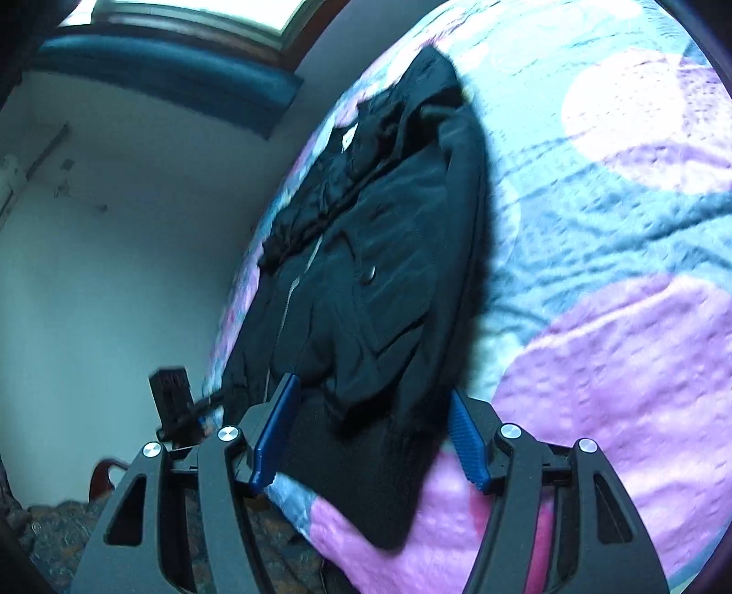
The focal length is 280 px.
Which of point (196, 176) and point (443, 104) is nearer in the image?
point (443, 104)

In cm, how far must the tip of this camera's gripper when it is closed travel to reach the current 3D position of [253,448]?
6.9

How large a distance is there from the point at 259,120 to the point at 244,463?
3.303 ft

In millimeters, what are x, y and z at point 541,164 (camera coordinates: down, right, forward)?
(-91, 112, 140)

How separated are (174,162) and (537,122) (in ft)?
4.612

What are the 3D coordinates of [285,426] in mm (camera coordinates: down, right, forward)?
(46, -31, 96)

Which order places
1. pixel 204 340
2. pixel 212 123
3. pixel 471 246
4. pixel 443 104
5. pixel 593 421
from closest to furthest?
pixel 593 421 < pixel 471 246 < pixel 443 104 < pixel 212 123 < pixel 204 340

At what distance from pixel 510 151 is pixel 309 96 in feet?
3.011

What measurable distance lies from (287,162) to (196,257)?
2.105ft

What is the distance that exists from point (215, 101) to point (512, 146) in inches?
37.83

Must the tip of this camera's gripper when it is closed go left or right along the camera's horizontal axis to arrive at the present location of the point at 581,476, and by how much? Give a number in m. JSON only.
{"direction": "right", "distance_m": 0.054}

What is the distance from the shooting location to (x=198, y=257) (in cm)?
118.5

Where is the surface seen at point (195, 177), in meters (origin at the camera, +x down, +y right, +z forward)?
(-0.604, -0.821, 1.041)

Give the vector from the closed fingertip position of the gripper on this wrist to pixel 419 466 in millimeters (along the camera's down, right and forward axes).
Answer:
(51, 26, 2)

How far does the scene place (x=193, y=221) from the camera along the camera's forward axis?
3.869 feet

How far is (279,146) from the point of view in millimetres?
955

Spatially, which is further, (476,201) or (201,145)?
(201,145)

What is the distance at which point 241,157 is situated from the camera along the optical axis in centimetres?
98.7

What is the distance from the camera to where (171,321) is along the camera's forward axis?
1058 millimetres

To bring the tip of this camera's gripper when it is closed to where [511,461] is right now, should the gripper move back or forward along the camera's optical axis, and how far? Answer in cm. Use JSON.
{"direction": "back", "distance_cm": 6.9}

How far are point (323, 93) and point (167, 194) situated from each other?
947 mm

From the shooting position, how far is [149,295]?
1.002 m

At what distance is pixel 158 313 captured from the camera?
101.9cm

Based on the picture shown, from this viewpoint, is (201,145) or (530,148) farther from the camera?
(201,145)

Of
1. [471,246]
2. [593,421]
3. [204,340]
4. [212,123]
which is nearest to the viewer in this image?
[593,421]

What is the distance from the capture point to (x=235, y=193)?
3.834 ft

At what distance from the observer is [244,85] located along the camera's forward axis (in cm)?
62.9
